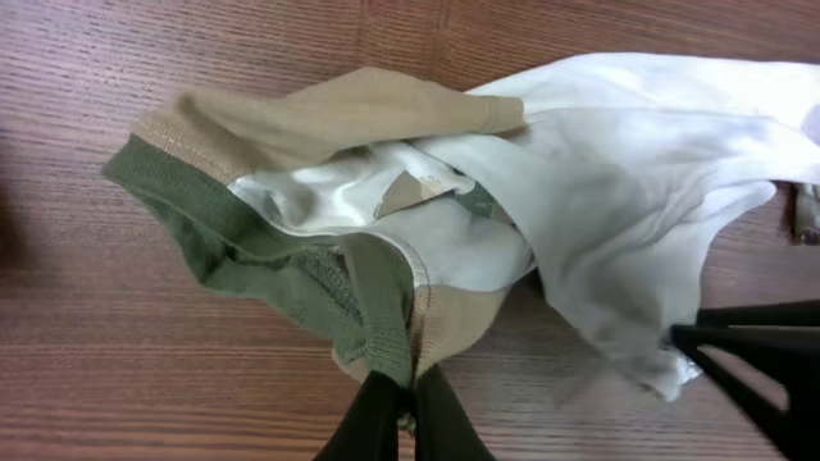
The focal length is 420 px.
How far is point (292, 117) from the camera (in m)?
0.185
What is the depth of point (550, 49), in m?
0.207
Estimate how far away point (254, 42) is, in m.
0.184
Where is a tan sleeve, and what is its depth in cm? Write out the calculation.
Position in the image: (240, 135)
Opposite edges: (157, 145), (493, 96)
Size in pixels = √((493 − 157)² + (145 − 96)²) = 340 px
Actual size ≈ 15.4 cm
Distance from the camera = focal length × actual size / size in pixels = 420 × 15.4 / 340 = 19.0 cm
